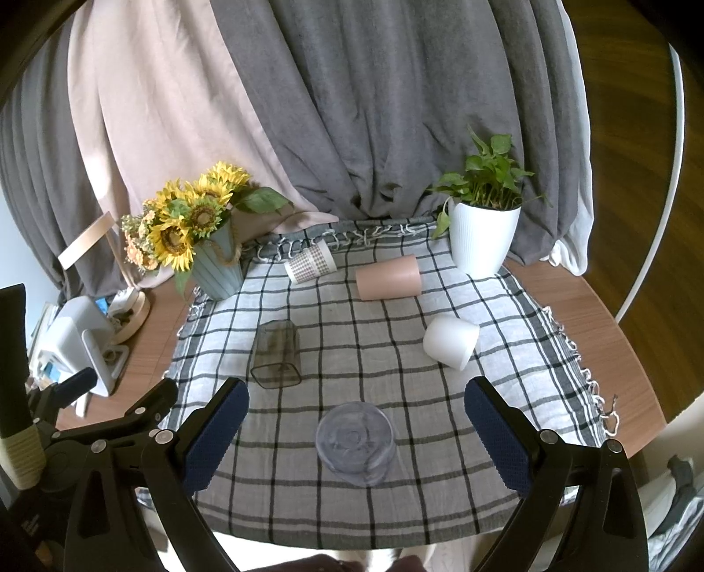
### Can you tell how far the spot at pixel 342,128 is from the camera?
45.6 centimeters.

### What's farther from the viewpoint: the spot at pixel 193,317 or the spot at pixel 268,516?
The spot at pixel 193,317.

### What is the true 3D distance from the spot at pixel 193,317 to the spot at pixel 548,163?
77.9 centimeters.

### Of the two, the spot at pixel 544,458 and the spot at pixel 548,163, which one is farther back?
The spot at pixel 548,163.

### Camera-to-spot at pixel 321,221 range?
64.8 centimeters.

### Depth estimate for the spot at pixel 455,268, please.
52.8 centimeters.

